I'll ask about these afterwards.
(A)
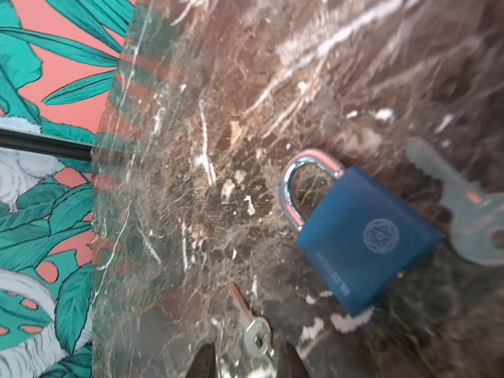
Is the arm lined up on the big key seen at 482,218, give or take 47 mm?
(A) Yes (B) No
B
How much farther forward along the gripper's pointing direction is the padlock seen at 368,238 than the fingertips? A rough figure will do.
8 mm
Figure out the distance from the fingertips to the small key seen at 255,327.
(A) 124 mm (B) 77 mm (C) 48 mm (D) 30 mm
C
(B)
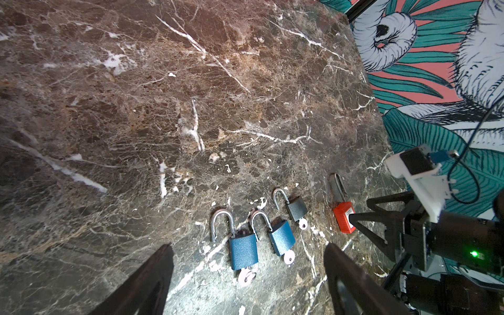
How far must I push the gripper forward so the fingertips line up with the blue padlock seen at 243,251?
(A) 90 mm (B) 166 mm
A
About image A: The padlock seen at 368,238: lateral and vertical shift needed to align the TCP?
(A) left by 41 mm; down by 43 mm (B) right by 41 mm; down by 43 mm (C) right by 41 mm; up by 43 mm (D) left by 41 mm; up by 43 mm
C
